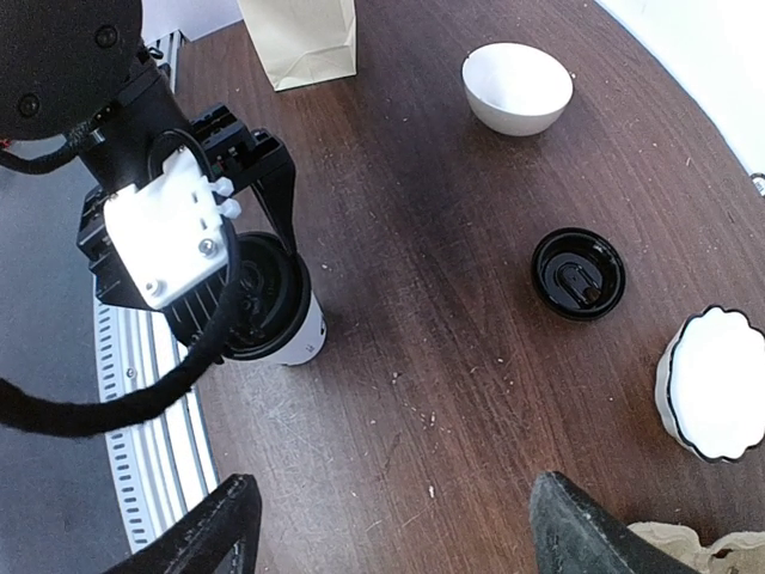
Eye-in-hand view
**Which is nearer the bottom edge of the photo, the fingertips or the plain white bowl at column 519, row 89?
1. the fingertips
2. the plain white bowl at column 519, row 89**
1

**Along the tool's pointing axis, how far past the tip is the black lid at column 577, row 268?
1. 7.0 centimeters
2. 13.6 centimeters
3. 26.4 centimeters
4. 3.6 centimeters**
3

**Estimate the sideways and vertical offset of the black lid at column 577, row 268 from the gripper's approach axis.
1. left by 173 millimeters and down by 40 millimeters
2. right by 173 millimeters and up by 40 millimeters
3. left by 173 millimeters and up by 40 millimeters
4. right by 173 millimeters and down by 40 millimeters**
4

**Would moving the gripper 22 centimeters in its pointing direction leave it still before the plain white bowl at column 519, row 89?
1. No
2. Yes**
2

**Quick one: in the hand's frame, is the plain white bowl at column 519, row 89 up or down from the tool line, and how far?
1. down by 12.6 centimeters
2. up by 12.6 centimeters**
2

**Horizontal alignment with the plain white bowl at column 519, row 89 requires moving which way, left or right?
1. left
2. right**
2

